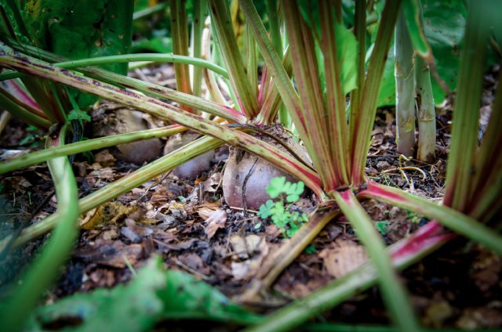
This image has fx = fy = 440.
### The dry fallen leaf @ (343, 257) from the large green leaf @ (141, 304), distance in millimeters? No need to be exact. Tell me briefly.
Best guess: 159 mm.

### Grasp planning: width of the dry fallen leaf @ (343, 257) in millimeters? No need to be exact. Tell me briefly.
Looks like 32 mm.

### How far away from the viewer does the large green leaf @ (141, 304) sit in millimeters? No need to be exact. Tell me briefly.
245 mm, roughly.

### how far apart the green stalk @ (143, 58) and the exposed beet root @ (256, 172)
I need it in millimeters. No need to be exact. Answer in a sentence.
It's about 153 mm.

